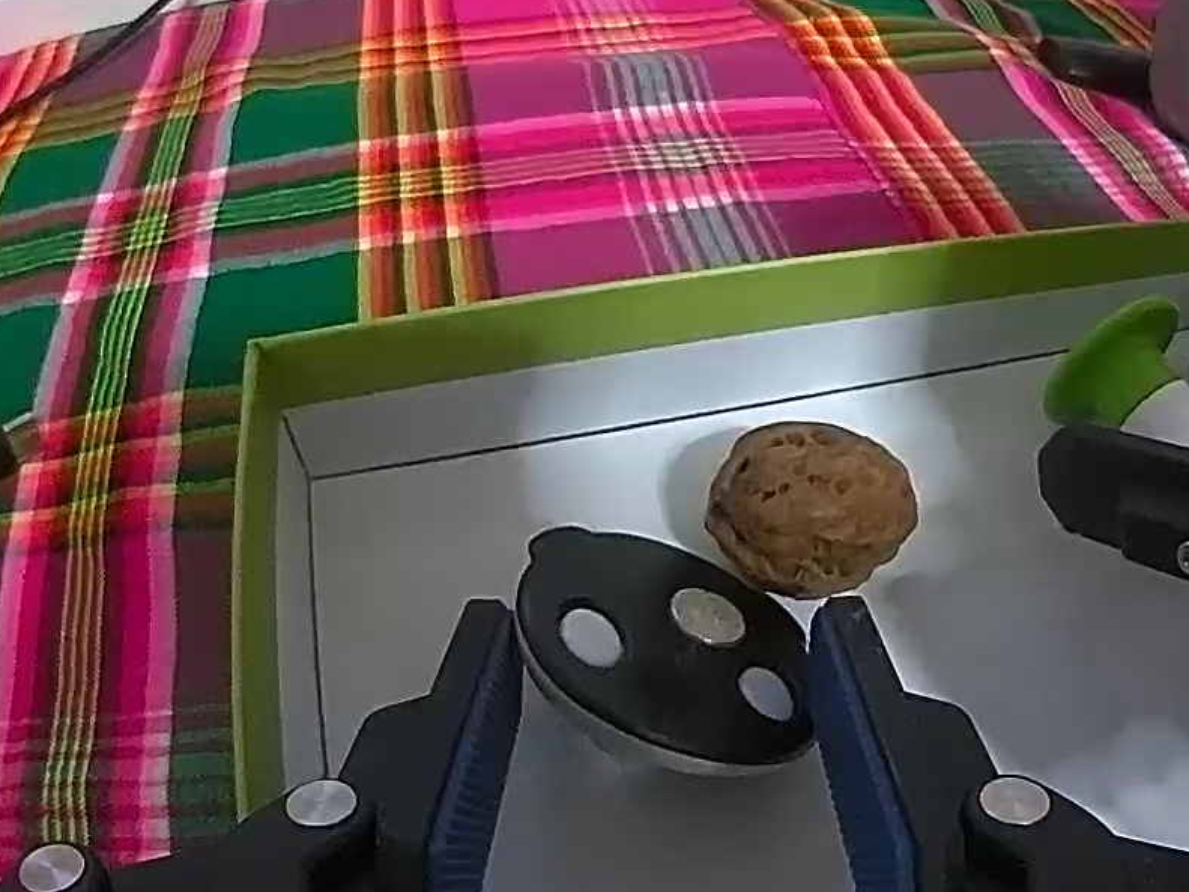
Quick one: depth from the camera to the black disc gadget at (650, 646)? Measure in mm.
118
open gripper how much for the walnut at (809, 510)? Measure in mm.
29
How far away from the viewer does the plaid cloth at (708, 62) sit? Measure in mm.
258
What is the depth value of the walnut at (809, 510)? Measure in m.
0.131
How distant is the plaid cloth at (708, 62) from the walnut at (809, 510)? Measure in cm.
16.9
